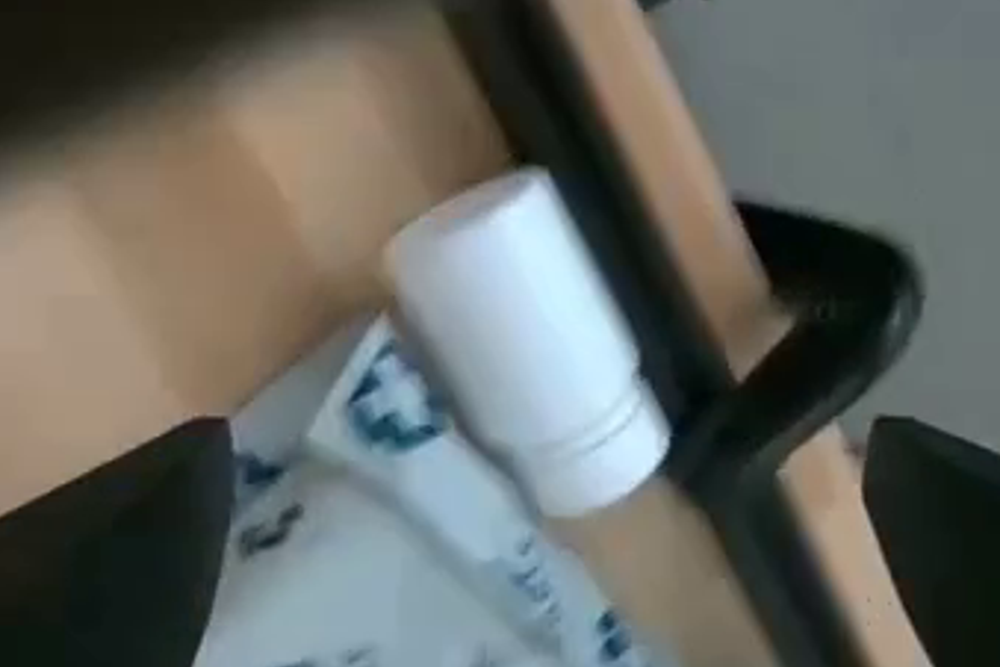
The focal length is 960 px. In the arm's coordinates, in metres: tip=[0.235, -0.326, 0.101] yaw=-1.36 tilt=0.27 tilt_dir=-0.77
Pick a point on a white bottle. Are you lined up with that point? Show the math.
White bottle: at (520, 337)
Spot straight below the gripper: (455, 330)
Offset right in the picture ≈ 0.012 m
Offset up in the picture ≈ -0.002 m
Picture right, in the arm's axes = (cos(yaw), sin(yaw)) = (cos(-1.36), sin(-1.36)) = (0.209, -0.978)
Picture up, in the arm's axes = (-sin(yaw), cos(yaw)) = (0.978, 0.209)
Move = offset right * picture right + offset up * picture up = 0.012 * (0.209, -0.978) + (-0.002) * (0.978, 0.209) = (0.001, -0.012) m
New position = tip + move = (0.235, -0.326) + (0.001, -0.012) = (0.236, -0.338) m
Distance to move = sqrt(0.001^2 + (-0.012)^2) = 0.012 m
Lined up (within 0.02 m)? 0.012 < 0.02, so yes
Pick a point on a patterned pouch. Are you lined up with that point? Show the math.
Patterned pouch: at (429, 659)
Spot straight below the gripper: (455, 330)
Offset right in the picture ≈ -0.007 m
Offset up in the picture ≈ -0.062 m
Picture right, in the arm's axes = (cos(yaw), sin(yaw)) = (cos(-1.36), sin(-1.36)) = (0.209, -0.978)
Picture up, in the arm's axes = (-sin(yaw), cos(yaw)) = (0.978, 0.209)
Move = offset right * picture right + offset up * picture up = -0.007 * (0.209, -0.978) + (-0.062) * (0.978, 0.209) = (-0.062, -0.006) m
New position = tip + move = (0.235, -0.326) + (-0.062, -0.006) = (0.173, -0.332) m
Distance to move = sqrt((-0.062)^2 + (-0.006)^2) = 0.062 m
Lined up (within 0.02 m)? 0.062 >= 0.02, so no
